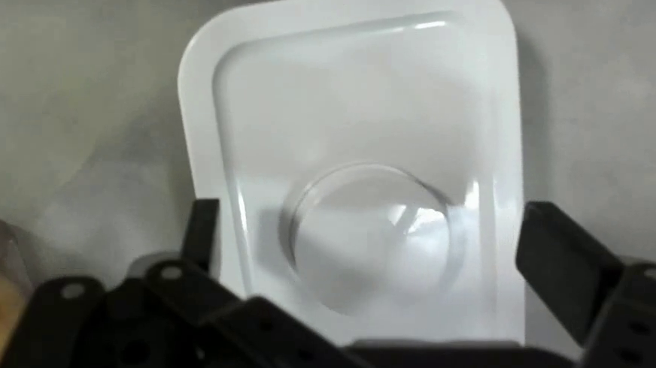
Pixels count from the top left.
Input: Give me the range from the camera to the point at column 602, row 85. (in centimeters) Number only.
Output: 21.8
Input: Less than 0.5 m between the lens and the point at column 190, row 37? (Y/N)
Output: Y
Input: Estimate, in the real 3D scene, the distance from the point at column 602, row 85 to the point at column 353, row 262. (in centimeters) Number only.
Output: 11.6
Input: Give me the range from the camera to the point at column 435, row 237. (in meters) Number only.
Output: 0.198
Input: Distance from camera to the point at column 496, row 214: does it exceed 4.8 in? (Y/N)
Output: Y
